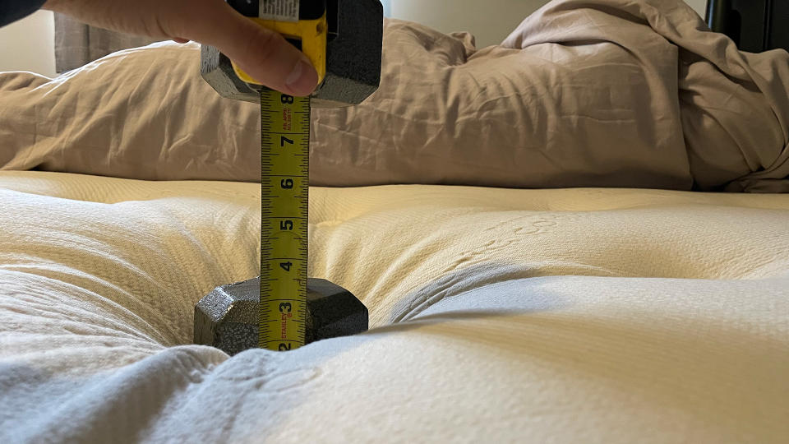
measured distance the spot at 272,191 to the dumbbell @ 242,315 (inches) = 3.3
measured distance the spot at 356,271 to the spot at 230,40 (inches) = 9.0
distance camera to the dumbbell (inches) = 21.1
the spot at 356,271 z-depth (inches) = 25.9
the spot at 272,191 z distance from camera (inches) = 21.9
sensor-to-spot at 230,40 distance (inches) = 19.4
